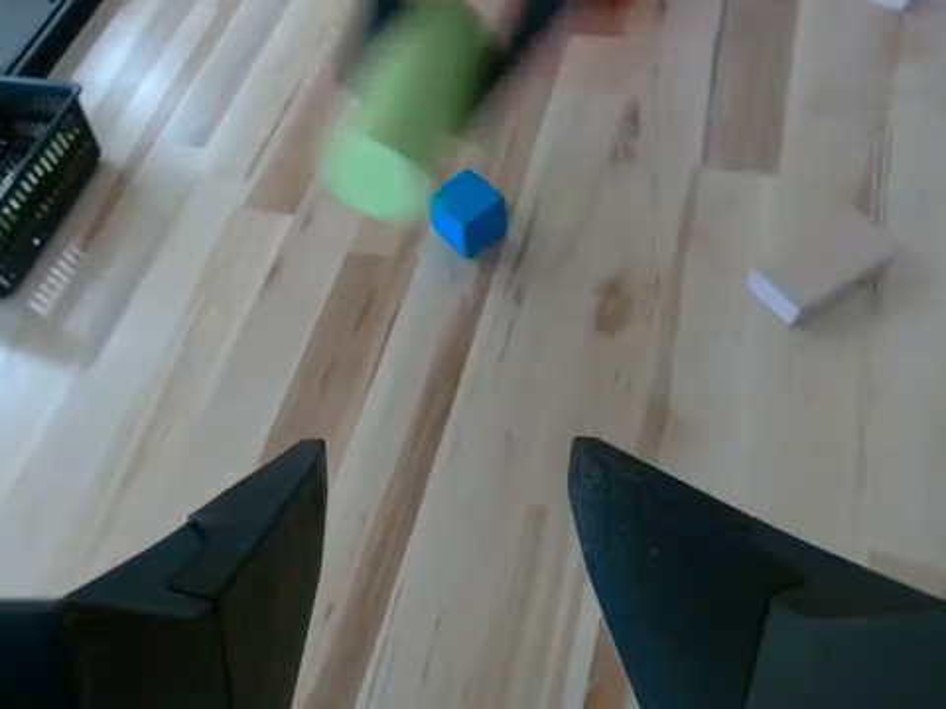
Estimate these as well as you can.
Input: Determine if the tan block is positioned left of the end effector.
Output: No
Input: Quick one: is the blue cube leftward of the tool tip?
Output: No
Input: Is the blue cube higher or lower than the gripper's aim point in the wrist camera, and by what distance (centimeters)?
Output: Up 1.5 centimeters
